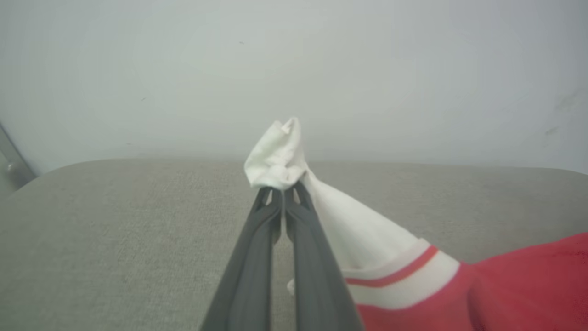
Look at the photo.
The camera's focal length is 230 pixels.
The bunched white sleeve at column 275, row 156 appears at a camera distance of 9.2 cm.
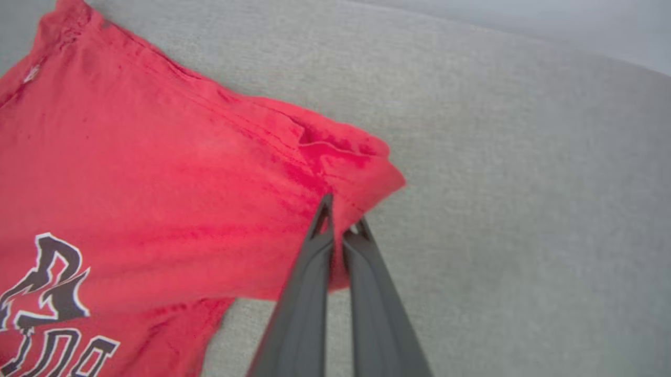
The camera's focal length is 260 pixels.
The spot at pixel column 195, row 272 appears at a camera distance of 17.7 cm.
